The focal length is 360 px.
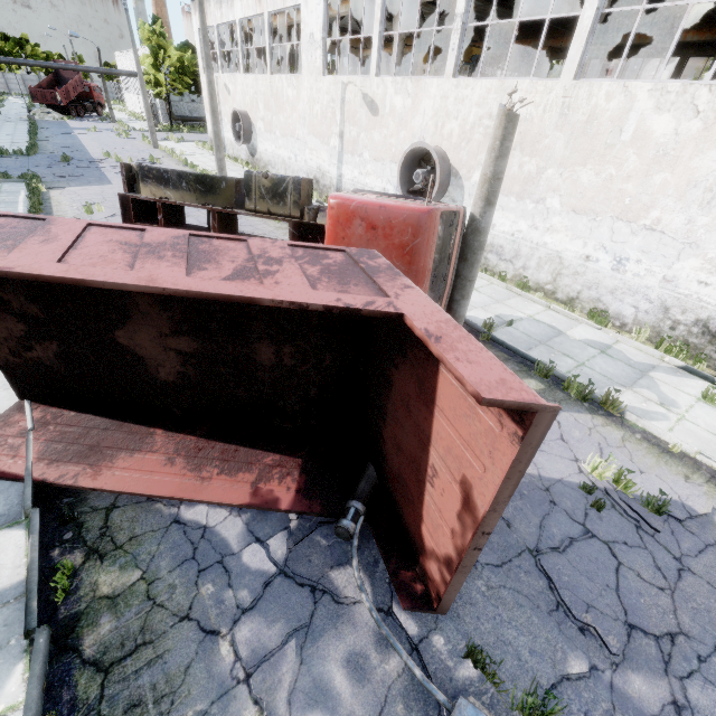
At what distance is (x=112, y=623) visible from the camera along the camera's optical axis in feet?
12.0

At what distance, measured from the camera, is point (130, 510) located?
15.1 ft

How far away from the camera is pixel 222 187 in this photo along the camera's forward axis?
8.48m

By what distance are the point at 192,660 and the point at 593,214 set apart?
39.6ft

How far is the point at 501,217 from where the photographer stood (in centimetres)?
1170

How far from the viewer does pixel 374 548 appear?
14.6 feet

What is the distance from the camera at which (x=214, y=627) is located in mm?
3686

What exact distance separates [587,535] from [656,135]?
8.94 m

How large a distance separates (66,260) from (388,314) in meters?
2.99

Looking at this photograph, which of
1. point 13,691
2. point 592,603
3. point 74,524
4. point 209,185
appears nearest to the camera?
point 13,691

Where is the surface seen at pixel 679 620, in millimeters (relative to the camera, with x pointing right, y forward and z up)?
(3667, 4082, -2991)

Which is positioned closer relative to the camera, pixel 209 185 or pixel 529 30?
pixel 209 185

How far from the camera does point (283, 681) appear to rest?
11.0ft

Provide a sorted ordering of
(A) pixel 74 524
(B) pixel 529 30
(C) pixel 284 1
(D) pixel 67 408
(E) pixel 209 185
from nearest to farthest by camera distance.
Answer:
(A) pixel 74 524 < (D) pixel 67 408 < (E) pixel 209 185 < (C) pixel 284 1 < (B) pixel 529 30

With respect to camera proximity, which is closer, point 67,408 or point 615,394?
point 67,408

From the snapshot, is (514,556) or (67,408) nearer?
(514,556)

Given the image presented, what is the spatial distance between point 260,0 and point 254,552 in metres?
26.5

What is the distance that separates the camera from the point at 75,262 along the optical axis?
10.7ft

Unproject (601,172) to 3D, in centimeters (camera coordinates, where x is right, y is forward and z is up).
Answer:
(624, 918, 475)

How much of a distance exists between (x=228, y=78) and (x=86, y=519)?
99.2 feet

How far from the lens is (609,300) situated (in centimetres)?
987

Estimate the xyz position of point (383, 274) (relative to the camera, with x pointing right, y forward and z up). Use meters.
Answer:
(0.25, 3.50, 0.82)

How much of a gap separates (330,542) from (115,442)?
3.52 m
